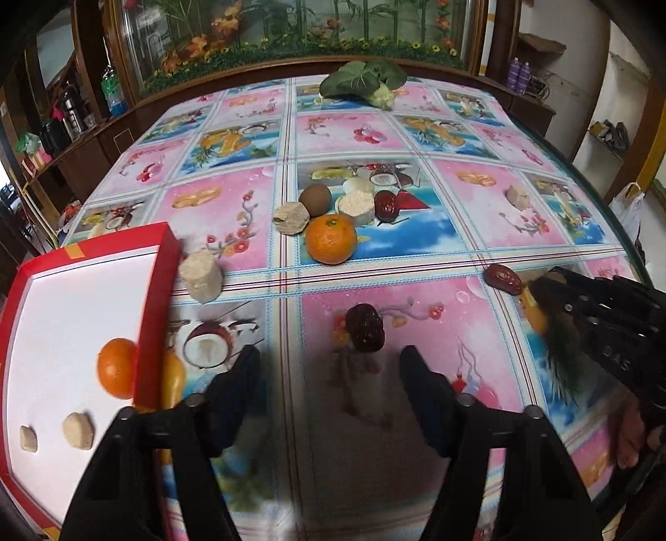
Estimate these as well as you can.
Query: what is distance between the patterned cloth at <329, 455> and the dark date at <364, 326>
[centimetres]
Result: about 6.8 centimetres
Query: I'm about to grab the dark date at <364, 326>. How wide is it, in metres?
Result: about 0.019 metres
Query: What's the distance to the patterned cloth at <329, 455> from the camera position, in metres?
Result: about 0.104 metres
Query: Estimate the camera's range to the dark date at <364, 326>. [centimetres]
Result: about 12.8 centimetres
